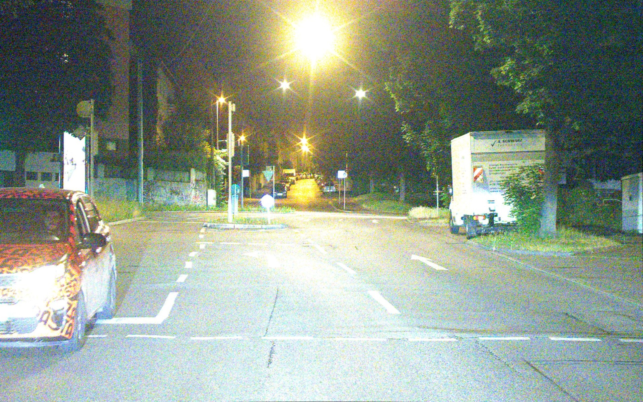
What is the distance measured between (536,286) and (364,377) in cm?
908

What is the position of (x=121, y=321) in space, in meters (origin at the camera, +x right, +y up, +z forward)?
(-2.22, -1.39, 12.82)

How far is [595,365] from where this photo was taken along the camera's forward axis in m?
9.96

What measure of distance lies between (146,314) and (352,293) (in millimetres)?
3834

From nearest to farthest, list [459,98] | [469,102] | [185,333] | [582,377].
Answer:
[582,377] < [185,333] < [459,98] < [469,102]

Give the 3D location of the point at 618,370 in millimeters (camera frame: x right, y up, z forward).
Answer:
(2558, -1471, 9826)

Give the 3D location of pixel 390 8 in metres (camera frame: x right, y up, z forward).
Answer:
(2.77, 7.30, 44.84)

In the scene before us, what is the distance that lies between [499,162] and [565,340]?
20.2 m

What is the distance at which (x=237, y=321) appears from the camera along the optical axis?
1301 cm

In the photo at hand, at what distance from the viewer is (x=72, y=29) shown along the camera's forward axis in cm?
5327

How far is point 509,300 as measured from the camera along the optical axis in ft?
52.1

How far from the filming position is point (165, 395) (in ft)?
27.5

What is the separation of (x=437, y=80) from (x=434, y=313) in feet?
99.6

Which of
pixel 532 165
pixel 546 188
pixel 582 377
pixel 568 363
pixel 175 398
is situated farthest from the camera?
pixel 532 165

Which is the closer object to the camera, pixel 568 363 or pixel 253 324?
pixel 568 363

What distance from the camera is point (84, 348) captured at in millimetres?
10699

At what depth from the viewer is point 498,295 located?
16460 mm

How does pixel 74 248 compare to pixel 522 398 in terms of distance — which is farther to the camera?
pixel 74 248

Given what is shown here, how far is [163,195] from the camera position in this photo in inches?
2760

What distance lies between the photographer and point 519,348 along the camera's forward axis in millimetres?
10998

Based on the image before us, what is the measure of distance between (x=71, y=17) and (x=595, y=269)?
111 ft

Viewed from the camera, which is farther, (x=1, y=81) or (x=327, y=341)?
(x=1, y=81)

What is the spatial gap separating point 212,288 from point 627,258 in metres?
10.3
